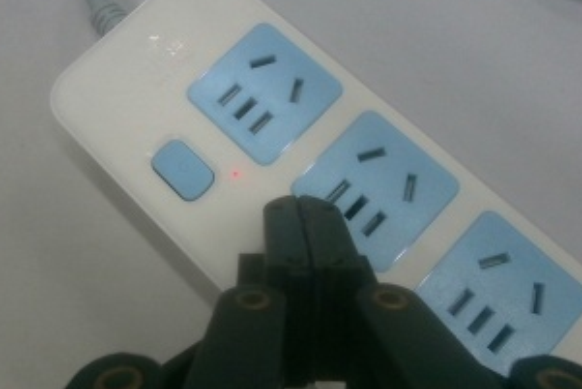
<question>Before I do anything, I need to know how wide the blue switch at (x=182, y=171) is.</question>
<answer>1.1 centimeters.</answer>
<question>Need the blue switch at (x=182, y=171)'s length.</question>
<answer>1.8 centimeters.</answer>
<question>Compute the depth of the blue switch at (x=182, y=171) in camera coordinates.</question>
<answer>11.8 centimeters.</answer>
